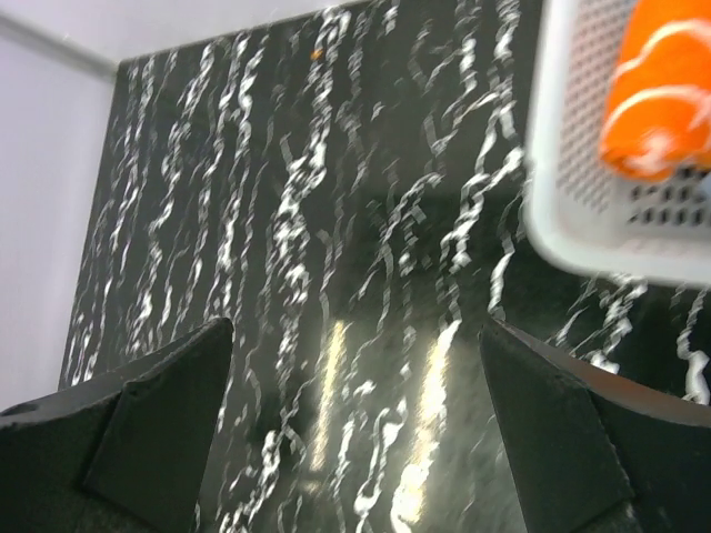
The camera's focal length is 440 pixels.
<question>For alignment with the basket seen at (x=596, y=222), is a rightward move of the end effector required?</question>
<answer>yes</answer>
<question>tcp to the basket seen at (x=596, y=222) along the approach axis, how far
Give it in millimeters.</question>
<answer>137 mm</answer>
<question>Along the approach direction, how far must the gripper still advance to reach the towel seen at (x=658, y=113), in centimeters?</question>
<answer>15.9 cm</answer>
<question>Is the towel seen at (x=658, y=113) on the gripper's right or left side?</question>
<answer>right</answer>
